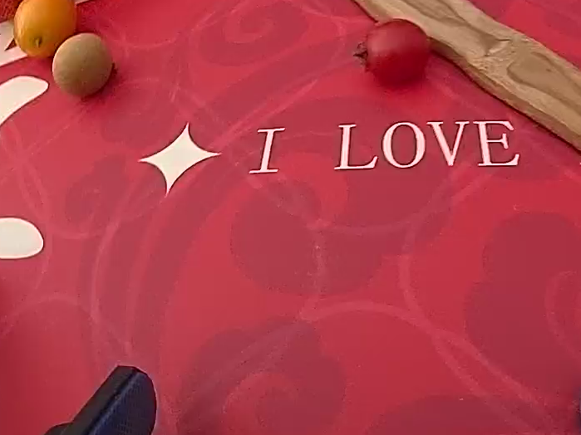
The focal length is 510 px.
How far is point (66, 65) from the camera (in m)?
0.17
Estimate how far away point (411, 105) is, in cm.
16.3
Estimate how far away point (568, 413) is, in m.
0.11
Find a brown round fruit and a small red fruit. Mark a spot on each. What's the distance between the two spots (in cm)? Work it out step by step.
Brown round fruit: at (80, 66), depth ≈ 17.0 cm
Small red fruit: at (394, 51), depth ≈ 15.6 cm
Gap in the image plane ≈ 12.0 cm
Depth gap = 17.0 - 15.6 = 1.4 cm
Total distance = √(gap in the image plane² + depth gap²) = √(12.0² + 1.4²) = 12.1 cm
